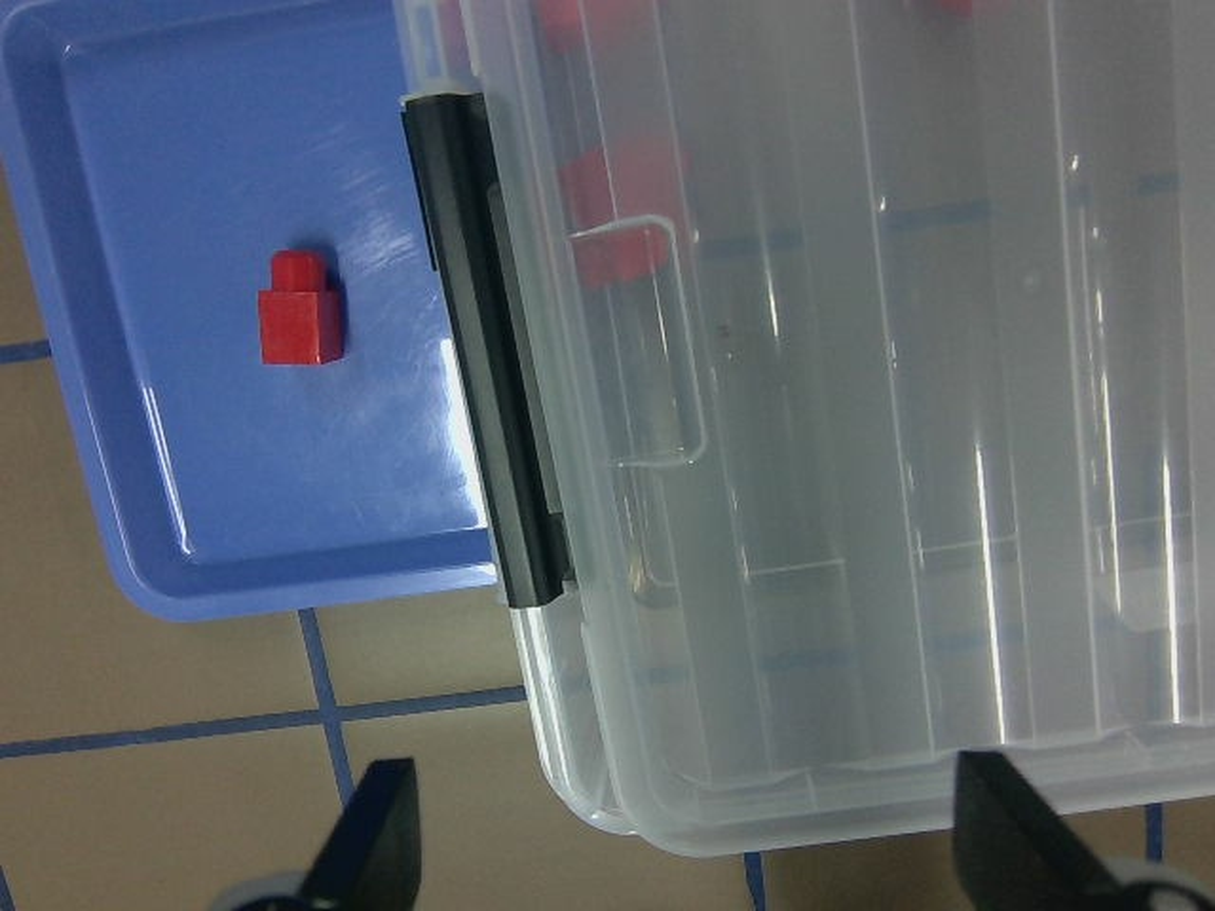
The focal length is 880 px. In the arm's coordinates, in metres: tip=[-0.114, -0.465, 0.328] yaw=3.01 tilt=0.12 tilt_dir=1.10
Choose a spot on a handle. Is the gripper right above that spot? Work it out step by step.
Handle: pixel (448, 137)
Going straight down, the gripper lands at: (659, 434)
Offset right in the picture: about -0.070 m
Offset up in the picture: about 0.131 m
Picture right, in the arm's axes = (cos(yaw), sin(yaw)) = (cos(3.01), sin(3.01)) = (-0.991, 0.131)
Picture up, in the arm's axes = (-sin(yaw), cos(yaw)) = (-0.131, -0.991)
Move = offset right * picture right + offset up * picture up = -0.070 * (-0.991, 0.131) + 0.131 * (-0.131, -0.991) = (0.052, -0.139) m
Target = tip + move = (-0.114, -0.465) + (0.052, -0.139) = (-0.062, -0.604) m
Length of the move = sqrt(0.052^2 + (-0.139)^2) = 0.148 m
Lined up (within 0.02 m)? 0.148 >= 0.02, so no
